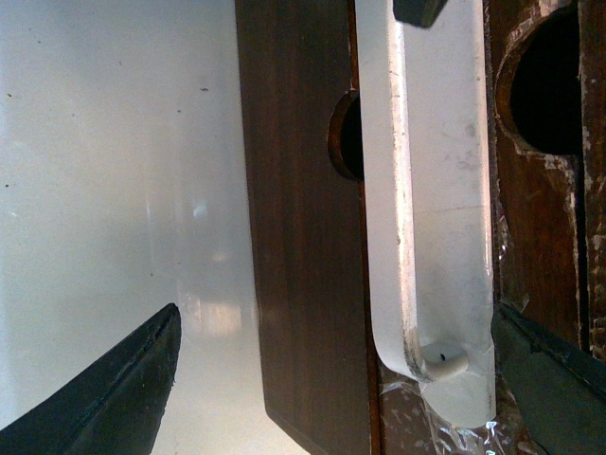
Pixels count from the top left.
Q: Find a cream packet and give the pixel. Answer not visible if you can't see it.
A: not visible
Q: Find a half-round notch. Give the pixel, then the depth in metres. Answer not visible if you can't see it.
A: x=346, y=137, 0.163m
